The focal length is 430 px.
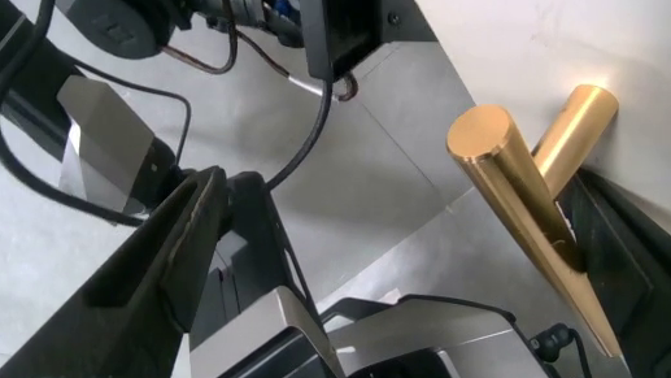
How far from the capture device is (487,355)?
494 millimetres

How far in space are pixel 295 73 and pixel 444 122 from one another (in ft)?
0.932

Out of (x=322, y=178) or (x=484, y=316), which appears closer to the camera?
(x=484, y=316)

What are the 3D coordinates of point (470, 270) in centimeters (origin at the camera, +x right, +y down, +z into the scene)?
(26.5, 16.0, 81.8)

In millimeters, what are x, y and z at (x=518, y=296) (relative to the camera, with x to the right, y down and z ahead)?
(325, 191, 734)

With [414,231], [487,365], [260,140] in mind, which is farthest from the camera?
[414,231]

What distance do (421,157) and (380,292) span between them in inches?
12.80

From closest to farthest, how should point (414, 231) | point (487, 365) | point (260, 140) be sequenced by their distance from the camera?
point (487, 365)
point (260, 140)
point (414, 231)

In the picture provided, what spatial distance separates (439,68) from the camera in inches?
26.31

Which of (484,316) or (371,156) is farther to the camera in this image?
(371,156)

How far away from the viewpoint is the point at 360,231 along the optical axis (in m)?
0.907

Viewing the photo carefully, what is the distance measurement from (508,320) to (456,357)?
0.259 ft

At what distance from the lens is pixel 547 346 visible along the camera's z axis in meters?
0.490

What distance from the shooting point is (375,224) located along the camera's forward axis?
900mm

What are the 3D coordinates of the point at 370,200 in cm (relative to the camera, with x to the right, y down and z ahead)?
(7.2, 2.3, 84.8)

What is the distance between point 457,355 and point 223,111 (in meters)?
0.470

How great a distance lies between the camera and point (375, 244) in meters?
0.950

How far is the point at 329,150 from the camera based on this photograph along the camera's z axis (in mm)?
736

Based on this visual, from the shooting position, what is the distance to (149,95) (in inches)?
24.71

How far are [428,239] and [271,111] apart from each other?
45.6 centimetres

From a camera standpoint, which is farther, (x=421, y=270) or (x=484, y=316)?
(x=421, y=270)

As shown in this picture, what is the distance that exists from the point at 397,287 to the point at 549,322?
0.317 meters

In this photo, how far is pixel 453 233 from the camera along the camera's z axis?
2.888 feet
